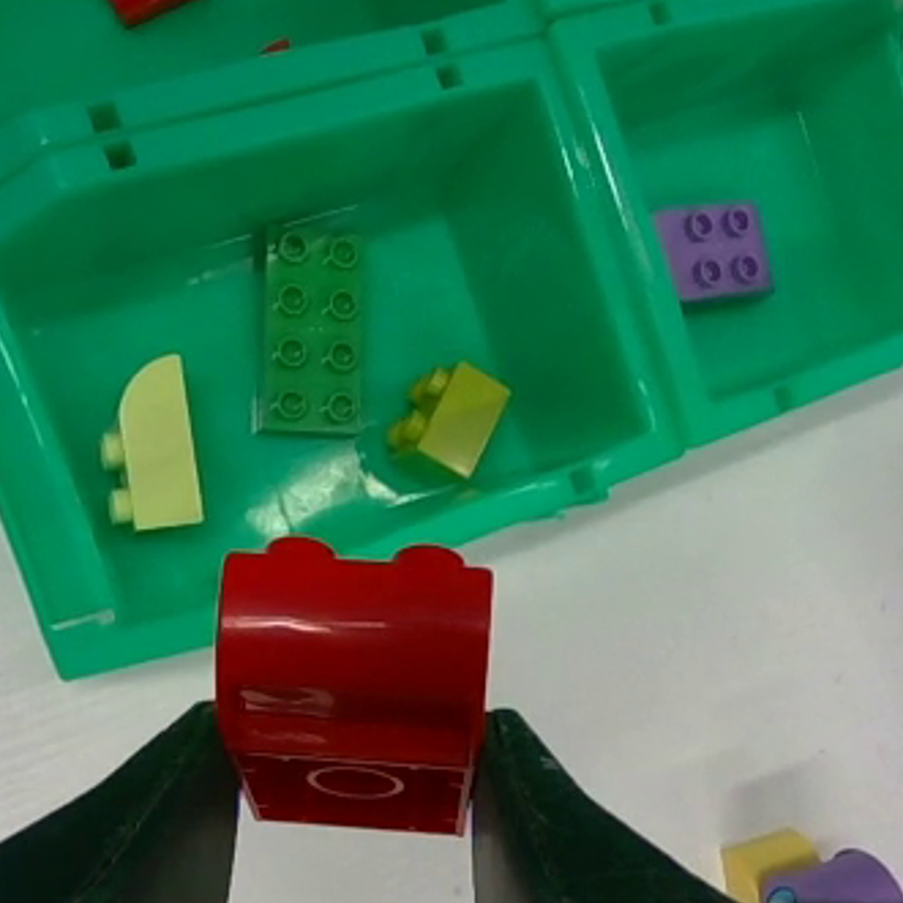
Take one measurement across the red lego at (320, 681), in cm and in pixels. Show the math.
True span ~ 3.1 cm
Edges: (217, 675), (484, 693)
Span in the image = sqrt((484 - 217)**2 + (693 - 675)**2) = 268 px
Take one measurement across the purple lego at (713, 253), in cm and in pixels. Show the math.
True span ~ 3.1 cm
Edges: (707, 206), (719, 298)
Span in the image = sqrt((719 - 707)**2 + (298 - 206)**2) = 93 px
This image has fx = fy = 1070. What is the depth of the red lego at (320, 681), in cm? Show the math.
Distance = focal length * true span / span in the image = 1070 * 3.1 / 268 = 12.4 cm
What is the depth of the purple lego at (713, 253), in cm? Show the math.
Distance = focal length * true span / span in the image = 1070 * 3.1 / 93 = 35.7 cm
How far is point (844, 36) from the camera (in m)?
0.359
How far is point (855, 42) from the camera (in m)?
0.367
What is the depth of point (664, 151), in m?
0.382
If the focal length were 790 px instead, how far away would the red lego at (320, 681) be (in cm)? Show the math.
Distance = focal length * true span / span in the image = 790 * 3.1 / 268 = 9.1 cm
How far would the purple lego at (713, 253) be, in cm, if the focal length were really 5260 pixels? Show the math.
Distance = focal length * true span / span in the image = 5260 * 3.1 / 93 = 175.3 cm
